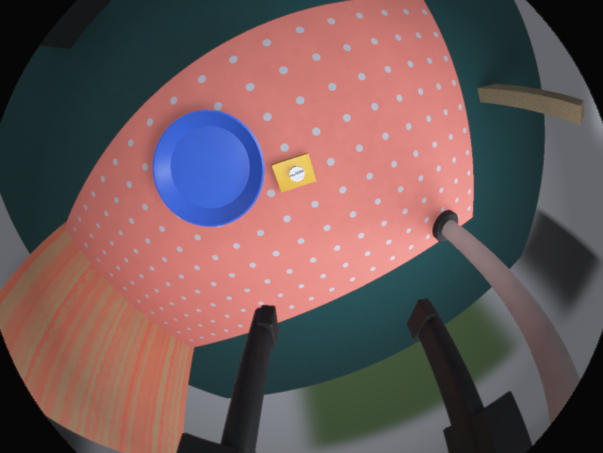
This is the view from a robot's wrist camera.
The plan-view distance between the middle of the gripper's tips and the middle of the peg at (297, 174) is 0.8 inches.
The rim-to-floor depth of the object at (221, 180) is 0.9 inches.
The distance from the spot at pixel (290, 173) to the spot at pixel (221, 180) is 4.7 inches.
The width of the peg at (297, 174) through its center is 1.0 inches.
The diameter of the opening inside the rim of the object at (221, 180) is 7.5 inches.
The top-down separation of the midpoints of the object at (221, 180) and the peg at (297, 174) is 6.0 inches.
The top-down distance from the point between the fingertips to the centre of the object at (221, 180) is 6.1 inches.
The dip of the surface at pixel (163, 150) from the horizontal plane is 46 degrees.
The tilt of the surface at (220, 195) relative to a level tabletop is 0 degrees.
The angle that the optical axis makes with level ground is 60 degrees.
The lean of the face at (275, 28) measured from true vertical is 90 degrees.
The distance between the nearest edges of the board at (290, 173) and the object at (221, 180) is 0.8 inches.
